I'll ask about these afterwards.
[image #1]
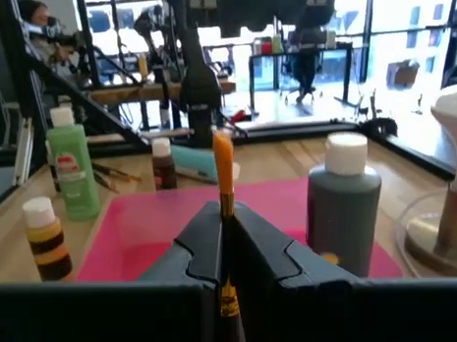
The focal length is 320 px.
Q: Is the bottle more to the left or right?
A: right
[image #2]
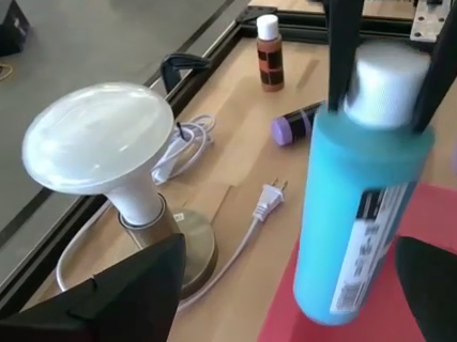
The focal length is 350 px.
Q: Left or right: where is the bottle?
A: right
